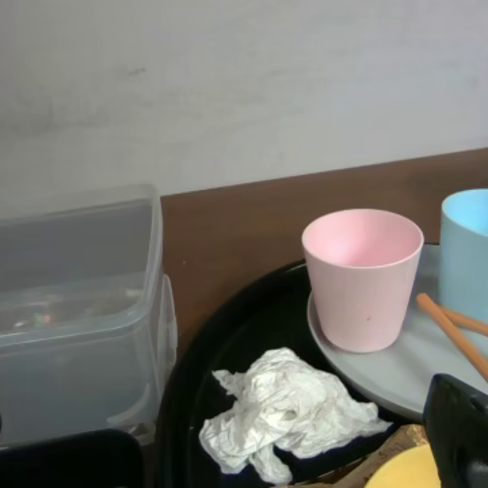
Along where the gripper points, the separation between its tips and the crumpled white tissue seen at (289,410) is 10.6 centimetres.
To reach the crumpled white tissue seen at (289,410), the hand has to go right.
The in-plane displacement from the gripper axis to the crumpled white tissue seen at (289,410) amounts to 4.1 centimetres right and 11.5 centimetres down.
